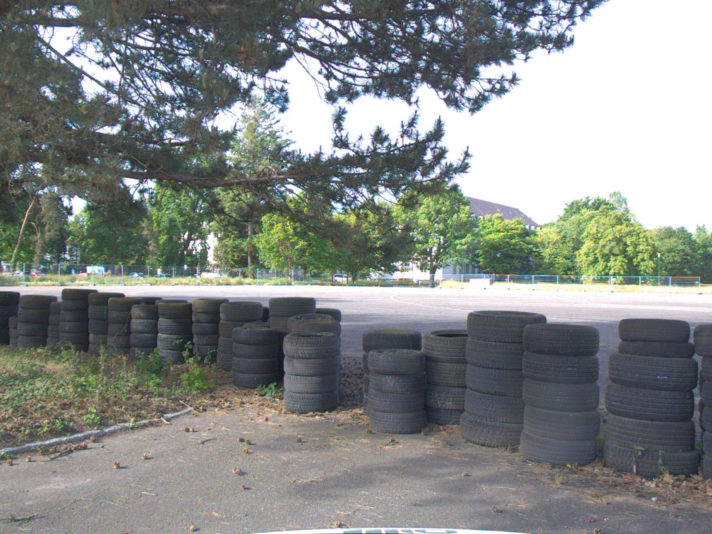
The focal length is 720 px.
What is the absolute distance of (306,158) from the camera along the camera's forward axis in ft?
36.2

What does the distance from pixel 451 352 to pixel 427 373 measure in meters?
0.31

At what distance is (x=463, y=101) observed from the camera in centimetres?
928

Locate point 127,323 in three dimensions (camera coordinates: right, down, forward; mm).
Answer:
(-3845, 903, 12128)

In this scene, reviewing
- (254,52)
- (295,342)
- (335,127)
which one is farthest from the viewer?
(335,127)

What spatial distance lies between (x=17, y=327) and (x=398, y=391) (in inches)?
398

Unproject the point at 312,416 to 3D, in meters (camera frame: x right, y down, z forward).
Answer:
(-0.47, 1.56, 7.88)

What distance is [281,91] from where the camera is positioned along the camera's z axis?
11711 millimetres

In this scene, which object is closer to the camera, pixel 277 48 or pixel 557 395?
pixel 277 48

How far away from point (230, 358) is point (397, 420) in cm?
454

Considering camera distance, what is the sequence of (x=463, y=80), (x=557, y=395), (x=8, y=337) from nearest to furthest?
(x=557, y=395)
(x=463, y=80)
(x=8, y=337)

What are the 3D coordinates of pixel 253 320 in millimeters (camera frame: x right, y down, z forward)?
(-1553, 768, 10954)

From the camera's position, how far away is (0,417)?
21.1 feet

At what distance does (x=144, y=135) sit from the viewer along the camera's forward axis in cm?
1162

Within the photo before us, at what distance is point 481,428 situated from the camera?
652 centimetres

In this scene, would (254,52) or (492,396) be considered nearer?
(254,52)

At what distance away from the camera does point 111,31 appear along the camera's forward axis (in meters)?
3.15

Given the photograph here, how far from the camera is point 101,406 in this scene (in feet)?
23.8

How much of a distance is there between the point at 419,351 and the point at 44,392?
3.83 m

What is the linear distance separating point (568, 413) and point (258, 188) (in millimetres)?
6561

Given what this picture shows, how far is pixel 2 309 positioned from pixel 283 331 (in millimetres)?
7637

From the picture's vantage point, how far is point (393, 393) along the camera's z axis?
22.7ft

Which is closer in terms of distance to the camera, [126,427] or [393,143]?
[126,427]
